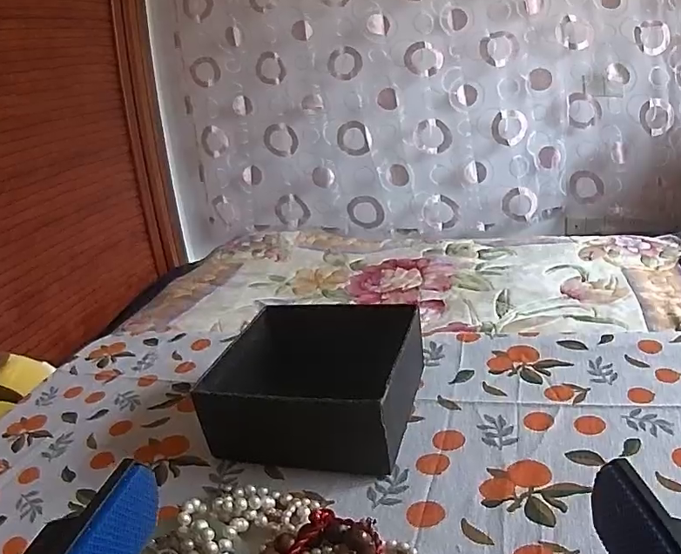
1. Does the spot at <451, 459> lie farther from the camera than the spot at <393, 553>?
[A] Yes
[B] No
A
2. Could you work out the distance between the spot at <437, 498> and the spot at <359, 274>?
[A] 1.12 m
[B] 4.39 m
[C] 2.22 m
A
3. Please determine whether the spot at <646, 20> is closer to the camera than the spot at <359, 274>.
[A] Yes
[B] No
B
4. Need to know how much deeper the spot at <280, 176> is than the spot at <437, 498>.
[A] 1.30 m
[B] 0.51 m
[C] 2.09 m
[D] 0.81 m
C
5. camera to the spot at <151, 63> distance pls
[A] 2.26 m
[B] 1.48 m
A
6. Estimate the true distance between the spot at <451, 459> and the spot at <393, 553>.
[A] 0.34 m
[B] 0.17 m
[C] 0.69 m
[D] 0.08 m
D
